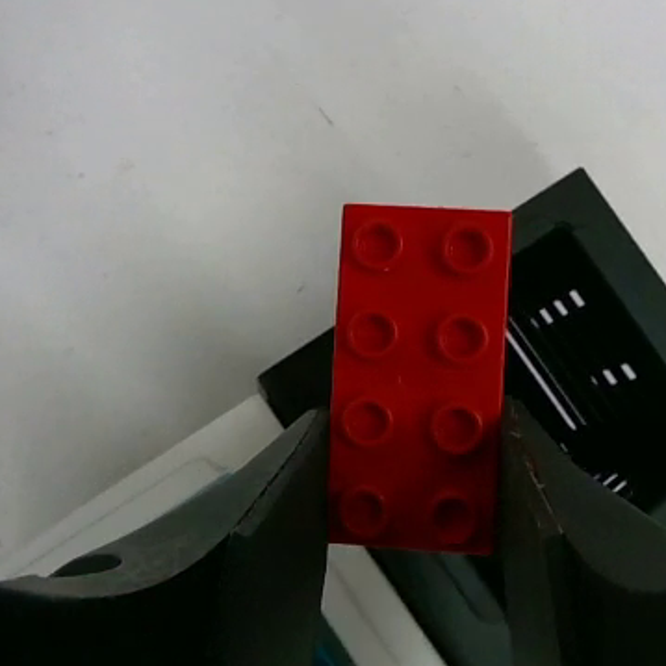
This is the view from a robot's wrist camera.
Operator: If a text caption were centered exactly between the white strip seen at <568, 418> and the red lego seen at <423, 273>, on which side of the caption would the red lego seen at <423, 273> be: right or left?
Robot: left
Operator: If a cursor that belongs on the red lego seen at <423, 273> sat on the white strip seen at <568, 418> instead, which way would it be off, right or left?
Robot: right
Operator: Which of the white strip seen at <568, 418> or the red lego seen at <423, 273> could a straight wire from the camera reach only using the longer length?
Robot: the white strip
